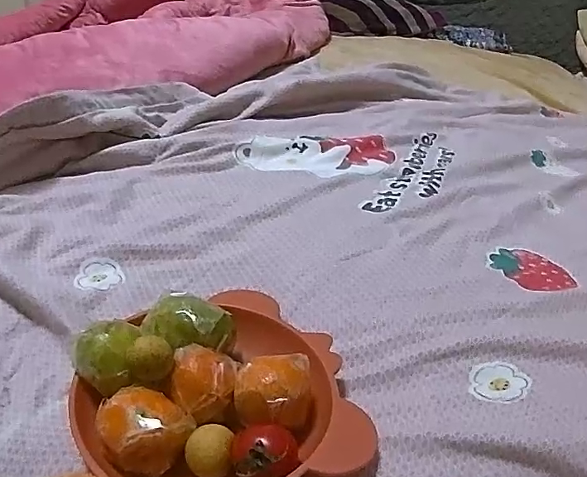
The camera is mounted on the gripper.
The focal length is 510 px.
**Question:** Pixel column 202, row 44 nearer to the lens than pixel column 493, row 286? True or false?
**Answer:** False.

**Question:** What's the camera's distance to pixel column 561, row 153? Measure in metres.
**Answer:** It's 0.638 m away.

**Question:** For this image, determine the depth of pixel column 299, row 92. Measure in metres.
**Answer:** 0.660 m, roughly.

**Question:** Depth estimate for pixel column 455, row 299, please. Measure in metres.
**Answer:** 0.326 m, roughly.

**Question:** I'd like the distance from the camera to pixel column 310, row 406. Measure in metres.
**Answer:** Maybe 0.247 m.

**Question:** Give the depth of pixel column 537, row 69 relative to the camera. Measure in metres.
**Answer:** Pixel column 537, row 69 sits about 1.348 m away.

